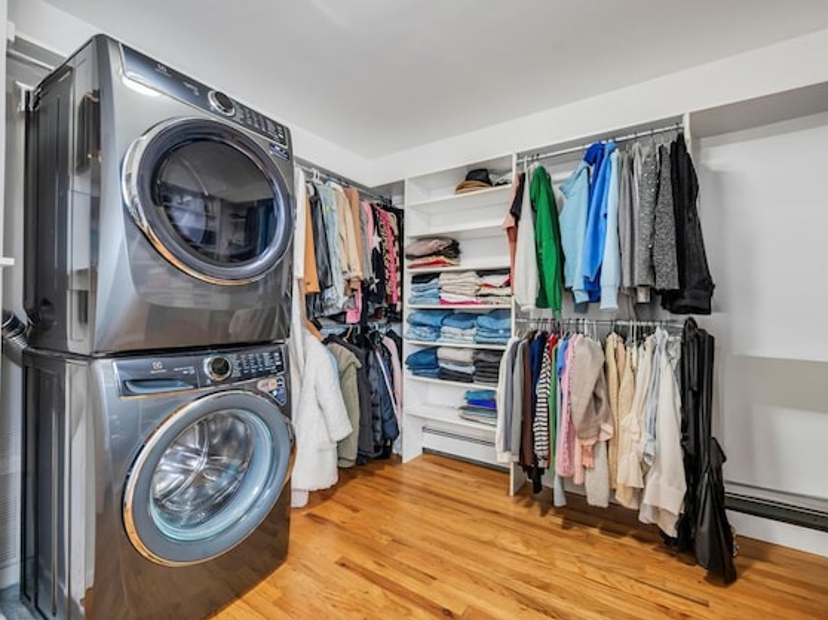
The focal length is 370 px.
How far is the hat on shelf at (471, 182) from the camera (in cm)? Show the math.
Endpoints: (455, 191), (492, 182)
True size ≈ 24.7 cm
Size in pixels = √((492 − 455)² + (191 − 182)²) = 38 px
Depth = focal length × true size / size in pixels = 370 × 24.7 / 38 = 240.5 cm
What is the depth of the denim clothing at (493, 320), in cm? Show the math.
Endpoints: (476, 319), (510, 319)
True size ≈ 21.9 cm
Size in pixels = 510 − 476 = 34 px
Depth = focal length × true size / size in pixels = 370 × 21.9 / 34 = 238.3 cm
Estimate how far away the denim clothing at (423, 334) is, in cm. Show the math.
Endpoints: (406, 331), (440, 335)
True size ≈ 23.9 cm
Size in pixels = √((440 − 406)² + (335 − 331)²) = 34 px
Depth = focal length × true size / size in pixels = 370 × 23.9 / 34 = 260.1 cm
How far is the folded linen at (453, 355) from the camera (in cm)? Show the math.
Endpoints: (436, 353), (473, 355)
True size ≈ 24.9 cm
Size in pixels = √((473 − 436)² + (355 − 353)²) = 37 px
Depth = focal length × true size / size in pixels = 370 × 24.9 / 37 = 249.0 cm
